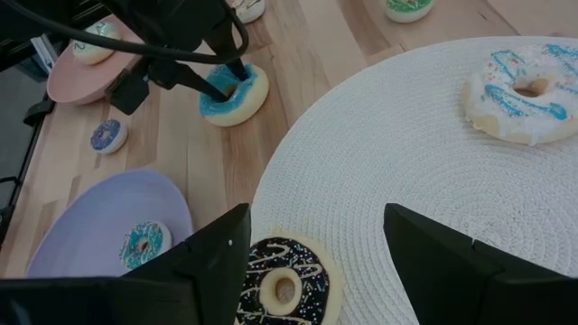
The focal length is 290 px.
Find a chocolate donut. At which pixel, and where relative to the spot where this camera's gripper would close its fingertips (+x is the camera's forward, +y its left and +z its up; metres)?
[281, 287], offset (0.102, 0.017, -0.068)

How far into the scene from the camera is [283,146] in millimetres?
292

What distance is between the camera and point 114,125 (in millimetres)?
379

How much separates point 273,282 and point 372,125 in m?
0.160

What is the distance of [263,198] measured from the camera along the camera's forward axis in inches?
10.72

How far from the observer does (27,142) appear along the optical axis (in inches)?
18.33

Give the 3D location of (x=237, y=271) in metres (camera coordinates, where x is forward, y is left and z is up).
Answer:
(0.088, 0.016, -0.031)

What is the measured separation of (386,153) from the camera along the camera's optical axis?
252 millimetres

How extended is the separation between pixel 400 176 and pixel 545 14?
0.664 feet

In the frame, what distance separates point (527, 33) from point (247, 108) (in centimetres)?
26.9

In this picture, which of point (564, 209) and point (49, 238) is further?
point (49, 238)

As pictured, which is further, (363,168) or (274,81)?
(274,81)

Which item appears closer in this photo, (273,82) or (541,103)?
(541,103)

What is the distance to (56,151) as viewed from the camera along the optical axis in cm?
42.6

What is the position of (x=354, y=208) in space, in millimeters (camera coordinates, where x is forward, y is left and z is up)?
(240, -52, -34)

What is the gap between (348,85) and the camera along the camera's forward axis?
30.0 centimetres

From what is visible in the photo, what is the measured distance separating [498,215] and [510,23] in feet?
0.624

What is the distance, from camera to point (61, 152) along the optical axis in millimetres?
421
